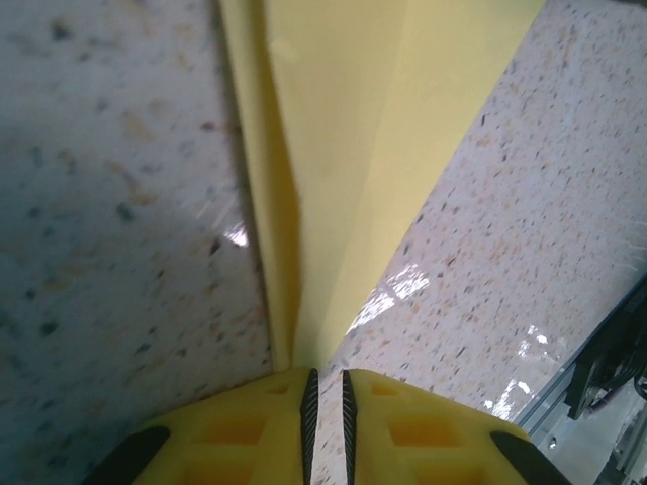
vertical TCP jog to the yellow paper at (382, 81) in wrist frame (centimeters) = up by 7
left/right shift for the yellow paper at (382, 81) (centimeters) = right by 1
the yellow paper at (382, 81) forward distance from tips along the gripper's axis (centimeters) = 2
